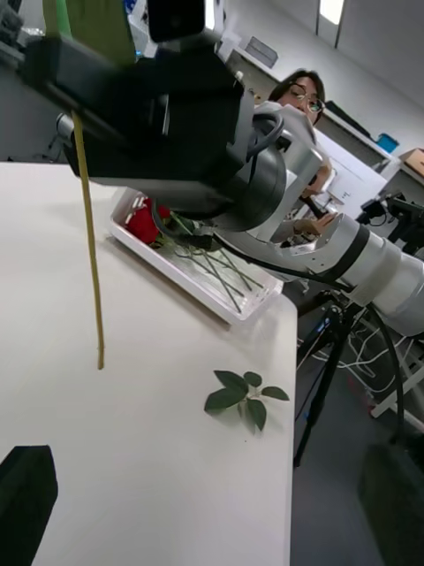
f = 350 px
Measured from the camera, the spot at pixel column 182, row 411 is 43.5 cm away.
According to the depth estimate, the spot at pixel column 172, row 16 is 20.9 cm from the camera.
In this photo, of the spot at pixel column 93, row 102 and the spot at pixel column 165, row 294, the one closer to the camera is the spot at pixel column 93, row 102.
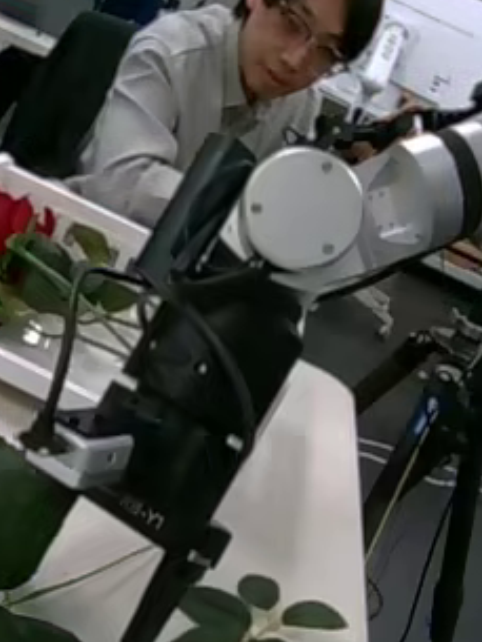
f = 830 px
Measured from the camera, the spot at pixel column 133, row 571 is 55.4 cm away.
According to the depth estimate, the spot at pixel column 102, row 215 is 87.0 cm from the camera.
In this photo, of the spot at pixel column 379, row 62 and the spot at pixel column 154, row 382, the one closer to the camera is the spot at pixel column 154, row 382.
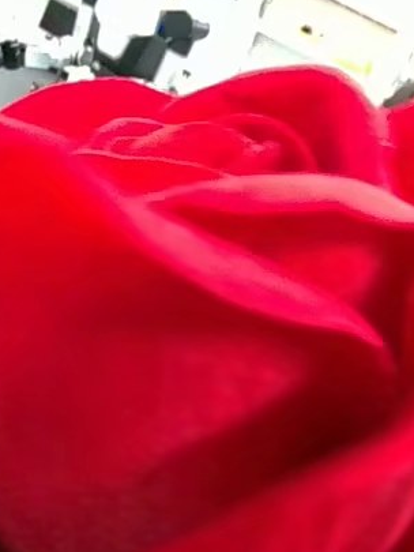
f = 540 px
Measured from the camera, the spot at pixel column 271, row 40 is 540.0 cm away.
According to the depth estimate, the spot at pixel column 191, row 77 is 281.8 cm from the camera.
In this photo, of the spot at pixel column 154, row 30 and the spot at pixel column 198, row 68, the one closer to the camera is the spot at pixel column 154, row 30.
